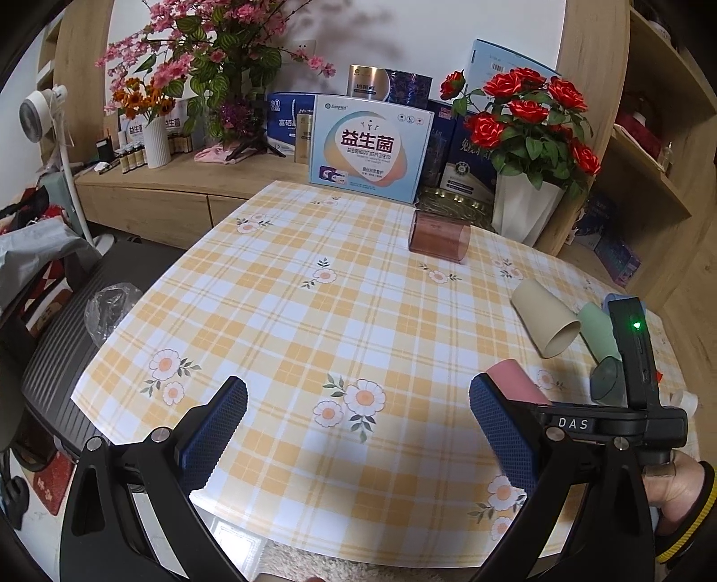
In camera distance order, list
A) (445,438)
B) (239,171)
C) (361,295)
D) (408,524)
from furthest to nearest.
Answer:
(239,171)
(361,295)
(445,438)
(408,524)

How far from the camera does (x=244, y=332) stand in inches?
11.21

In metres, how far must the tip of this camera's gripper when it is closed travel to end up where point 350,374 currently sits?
0.144

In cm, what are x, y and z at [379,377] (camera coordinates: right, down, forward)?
(2.3, 8.1, 27.0)

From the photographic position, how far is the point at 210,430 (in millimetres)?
76

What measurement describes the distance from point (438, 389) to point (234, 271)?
29.6 centimetres

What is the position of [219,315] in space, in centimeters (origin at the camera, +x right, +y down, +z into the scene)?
(-16.1, 2.1, 29.5)

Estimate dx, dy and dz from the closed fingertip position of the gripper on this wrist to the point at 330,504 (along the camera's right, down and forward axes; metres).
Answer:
(-0.020, 0.132, 0.045)

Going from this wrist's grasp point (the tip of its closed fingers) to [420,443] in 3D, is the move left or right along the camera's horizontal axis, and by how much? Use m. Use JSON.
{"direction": "right", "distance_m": 0.059}

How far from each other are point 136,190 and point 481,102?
112.3 centimetres

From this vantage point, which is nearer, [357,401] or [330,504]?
[330,504]

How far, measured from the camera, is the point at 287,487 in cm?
18.1

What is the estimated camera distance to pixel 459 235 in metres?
0.392

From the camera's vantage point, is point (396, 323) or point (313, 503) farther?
point (396, 323)

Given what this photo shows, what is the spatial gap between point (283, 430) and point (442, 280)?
300 millimetres

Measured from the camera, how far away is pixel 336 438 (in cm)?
21.9

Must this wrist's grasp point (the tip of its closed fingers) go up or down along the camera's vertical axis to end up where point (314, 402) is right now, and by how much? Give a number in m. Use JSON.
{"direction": "down", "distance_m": 0.063}

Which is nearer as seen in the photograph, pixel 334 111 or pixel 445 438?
pixel 445 438

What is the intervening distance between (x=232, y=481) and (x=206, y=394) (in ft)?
0.289

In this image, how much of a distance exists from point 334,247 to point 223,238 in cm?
18.4

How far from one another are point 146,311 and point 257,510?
0.885 ft

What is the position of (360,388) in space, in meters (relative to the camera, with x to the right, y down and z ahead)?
(0.004, 0.088, 0.258)

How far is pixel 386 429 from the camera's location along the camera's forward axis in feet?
0.757

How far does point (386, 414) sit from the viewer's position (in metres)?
0.242

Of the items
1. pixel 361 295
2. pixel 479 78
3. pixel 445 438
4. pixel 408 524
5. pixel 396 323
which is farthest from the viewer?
pixel 479 78

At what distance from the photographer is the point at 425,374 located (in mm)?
278

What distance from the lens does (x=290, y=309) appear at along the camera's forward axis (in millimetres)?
318
